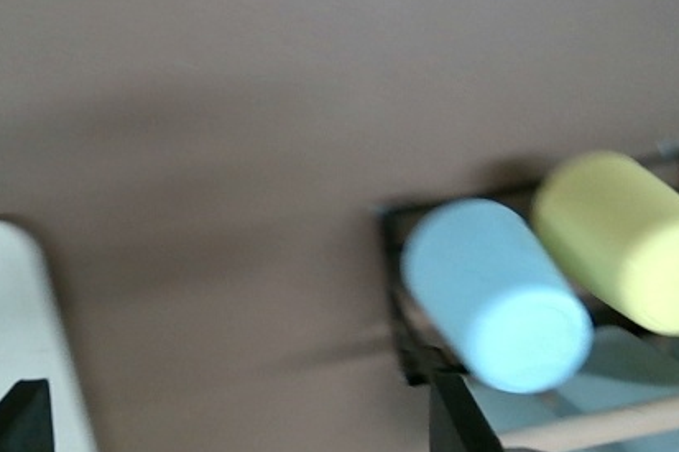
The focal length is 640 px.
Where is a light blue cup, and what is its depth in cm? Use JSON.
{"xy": [494, 296], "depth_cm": 29.4}
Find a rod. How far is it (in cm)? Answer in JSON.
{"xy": [673, 413], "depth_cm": 28.2}
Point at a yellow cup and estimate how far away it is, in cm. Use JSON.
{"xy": [642, 244], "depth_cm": 28.8}
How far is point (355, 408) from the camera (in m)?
0.468
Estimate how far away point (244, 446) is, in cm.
46.6
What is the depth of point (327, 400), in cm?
46.5
